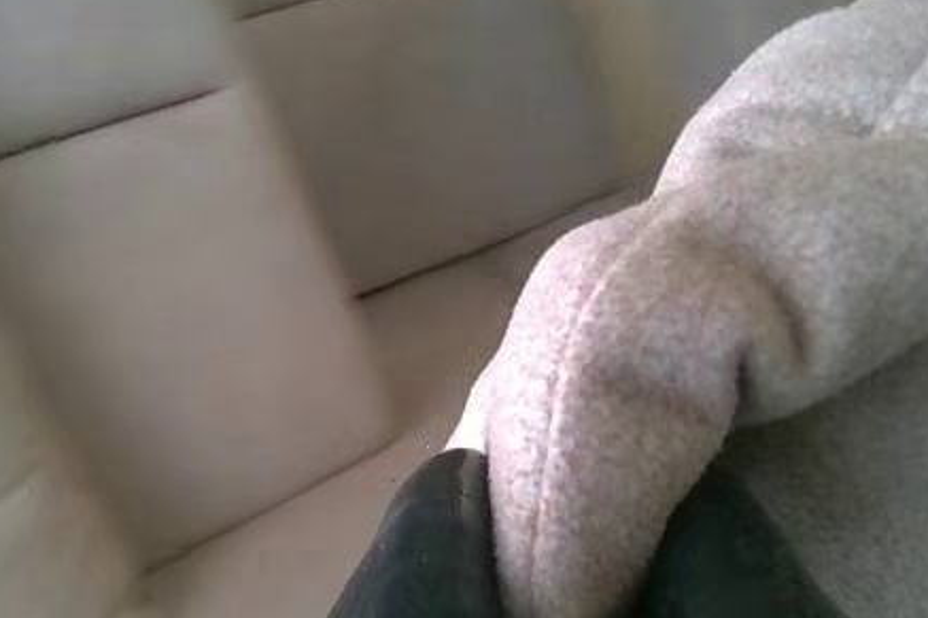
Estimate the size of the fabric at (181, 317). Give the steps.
Actual size ≈ 40.4 cm
Edge pixels: (90, 135), (274, 501)
Size in the image = sqrt((274 - 90)^2 + (501 - 135)^2) = 410 px
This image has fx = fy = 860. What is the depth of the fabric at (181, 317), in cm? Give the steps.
Distance = focal length * actual size / size in the image = 860 * 40.4 / 410 = 84.7 cm
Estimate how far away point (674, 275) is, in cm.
6.9
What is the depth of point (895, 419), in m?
0.088
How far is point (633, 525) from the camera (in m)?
0.067
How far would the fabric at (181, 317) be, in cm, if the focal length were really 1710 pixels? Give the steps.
Distance = focal length * actual size / size in the image = 1710 * 40.4 / 410 = 168.5 cm
